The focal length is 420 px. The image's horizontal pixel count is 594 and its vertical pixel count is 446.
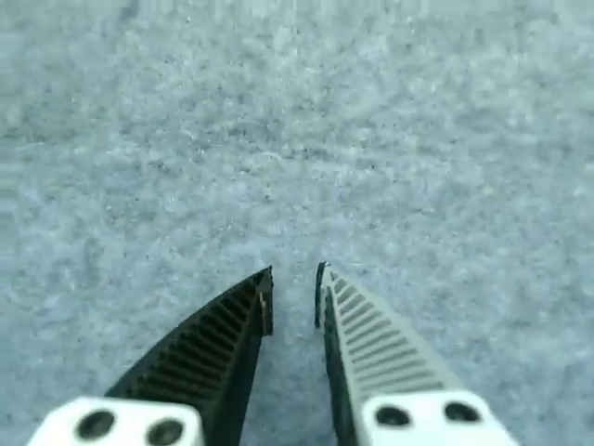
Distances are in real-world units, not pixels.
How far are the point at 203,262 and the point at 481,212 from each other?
0.084 metres

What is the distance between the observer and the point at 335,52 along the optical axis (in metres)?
0.120

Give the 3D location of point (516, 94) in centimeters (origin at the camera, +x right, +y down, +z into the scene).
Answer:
(6.1, -3.6, 11.7)

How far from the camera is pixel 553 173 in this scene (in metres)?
0.119

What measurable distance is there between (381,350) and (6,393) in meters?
0.131

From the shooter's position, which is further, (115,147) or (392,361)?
(115,147)

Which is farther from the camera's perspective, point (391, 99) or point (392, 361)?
point (391, 99)

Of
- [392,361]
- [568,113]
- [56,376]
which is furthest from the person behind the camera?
[56,376]

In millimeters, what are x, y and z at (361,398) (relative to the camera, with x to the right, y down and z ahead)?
(12, 33, 79)

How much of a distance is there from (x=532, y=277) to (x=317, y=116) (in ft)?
0.256

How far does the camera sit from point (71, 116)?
0.421 feet

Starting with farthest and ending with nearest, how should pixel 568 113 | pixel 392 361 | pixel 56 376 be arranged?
pixel 56 376 → pixel 568 113 → pixel 392 361

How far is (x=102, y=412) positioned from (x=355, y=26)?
0.111 meters

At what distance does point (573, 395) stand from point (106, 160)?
0.521 ft

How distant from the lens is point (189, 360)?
0.298 ft

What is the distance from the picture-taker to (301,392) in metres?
0.132

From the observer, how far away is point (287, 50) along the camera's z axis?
121mm

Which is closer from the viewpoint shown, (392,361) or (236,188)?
(392,361)

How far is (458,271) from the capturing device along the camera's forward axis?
0.407 ft

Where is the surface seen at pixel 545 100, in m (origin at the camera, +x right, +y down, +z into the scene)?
(0.069, -0.034, 0.117)

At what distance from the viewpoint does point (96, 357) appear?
0.137 meters

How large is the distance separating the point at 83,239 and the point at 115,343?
3.5 centimetres

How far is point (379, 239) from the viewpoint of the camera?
0.125 m
